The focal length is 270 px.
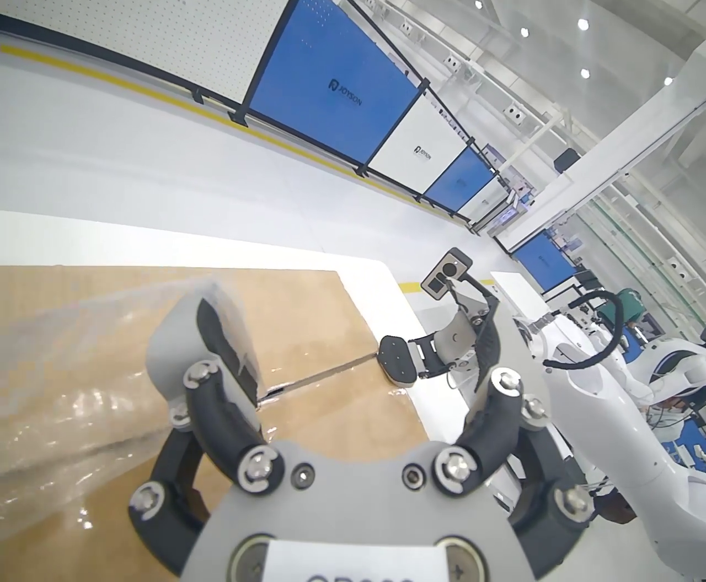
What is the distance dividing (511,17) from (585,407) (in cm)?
792.4

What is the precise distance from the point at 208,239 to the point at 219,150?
1.659 metres

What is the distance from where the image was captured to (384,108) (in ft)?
8.404

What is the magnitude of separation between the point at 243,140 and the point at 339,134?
103.0 centimetres

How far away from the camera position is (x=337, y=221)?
2155mm

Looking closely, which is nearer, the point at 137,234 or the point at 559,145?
the point at 137,234

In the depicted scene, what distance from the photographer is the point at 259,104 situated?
6.728 ft

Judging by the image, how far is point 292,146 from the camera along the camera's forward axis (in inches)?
95.11

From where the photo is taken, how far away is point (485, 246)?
5.484 meters

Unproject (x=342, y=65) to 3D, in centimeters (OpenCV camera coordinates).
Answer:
(-13.6, -183.8, 205.7)

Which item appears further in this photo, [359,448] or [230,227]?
[230,227]

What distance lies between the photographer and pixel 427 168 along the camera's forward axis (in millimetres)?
3632

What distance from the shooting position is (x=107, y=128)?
1.234m

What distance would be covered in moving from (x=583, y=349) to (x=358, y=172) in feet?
10.498

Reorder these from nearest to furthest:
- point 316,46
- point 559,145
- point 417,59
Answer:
point 316,46 < point 417,59 < point 559,145

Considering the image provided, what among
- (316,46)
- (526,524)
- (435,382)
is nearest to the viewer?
(526,524)

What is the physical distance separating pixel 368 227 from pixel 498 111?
18.414 ft

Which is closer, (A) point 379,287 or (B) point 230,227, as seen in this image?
(A) point 379,287

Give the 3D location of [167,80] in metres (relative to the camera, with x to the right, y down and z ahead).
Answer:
(-1.295, -1.430, 1.659)

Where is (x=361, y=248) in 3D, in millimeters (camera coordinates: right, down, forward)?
(24, -352, 2161)

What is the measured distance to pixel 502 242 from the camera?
6.644 meters

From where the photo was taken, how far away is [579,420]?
0.991 feet

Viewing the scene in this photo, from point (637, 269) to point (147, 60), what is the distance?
28.749ft
